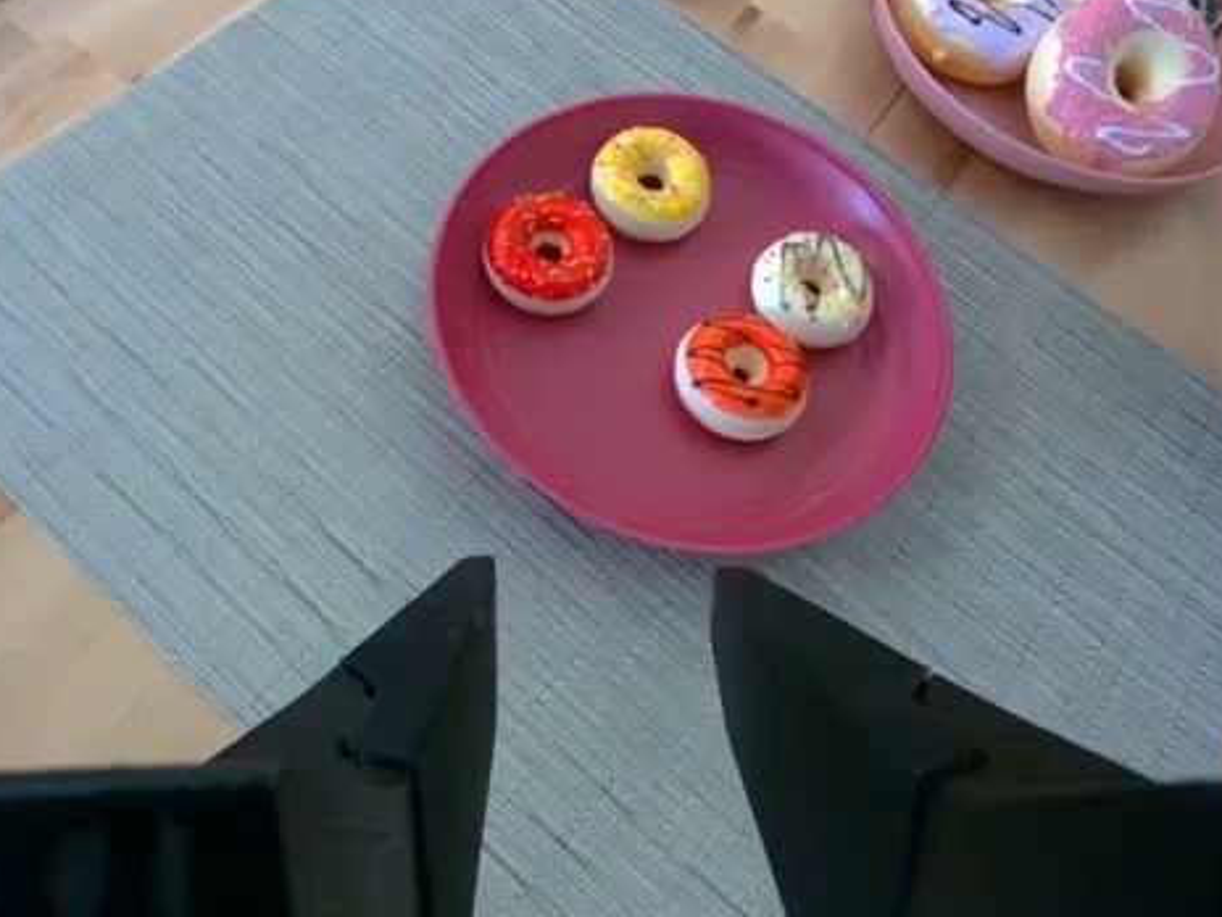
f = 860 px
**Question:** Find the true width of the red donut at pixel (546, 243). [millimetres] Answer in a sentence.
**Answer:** I'd put it at 49 mm.

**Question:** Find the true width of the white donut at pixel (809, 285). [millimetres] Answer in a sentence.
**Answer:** I'd put it at 47 mm.

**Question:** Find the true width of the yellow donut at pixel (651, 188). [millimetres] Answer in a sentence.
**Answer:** I'd put it at 49 mm.

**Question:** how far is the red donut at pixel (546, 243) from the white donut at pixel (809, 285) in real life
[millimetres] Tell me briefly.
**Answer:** Just about 108 mm.

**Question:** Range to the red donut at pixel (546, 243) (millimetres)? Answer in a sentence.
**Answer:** It's 343 mm away.

